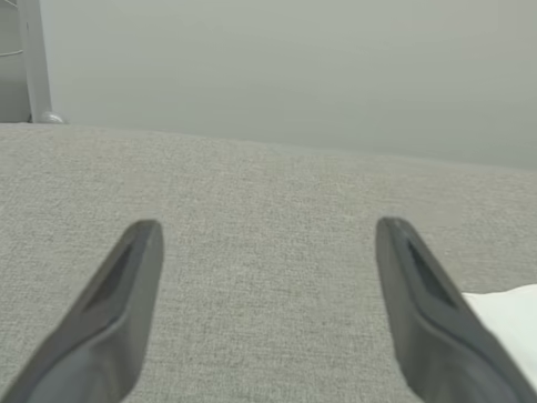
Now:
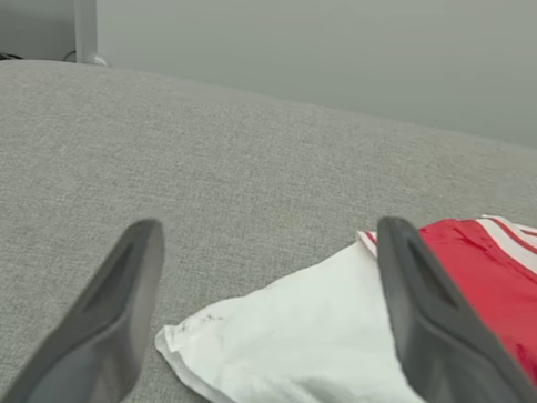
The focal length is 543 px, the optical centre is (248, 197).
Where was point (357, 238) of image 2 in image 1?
[297, 271]
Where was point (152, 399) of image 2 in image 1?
out of view
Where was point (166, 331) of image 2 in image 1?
hidden
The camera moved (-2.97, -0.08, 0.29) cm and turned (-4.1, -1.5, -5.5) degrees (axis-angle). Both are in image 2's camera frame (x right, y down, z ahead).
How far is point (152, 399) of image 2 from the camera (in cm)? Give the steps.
In image 1: out of view, so can't triangulate
Estimated depth ≈ 21.6 cm
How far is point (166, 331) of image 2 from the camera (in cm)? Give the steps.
In image 1: hidden, so can't triangulate
Estimated depth ≈ 22.7 cm
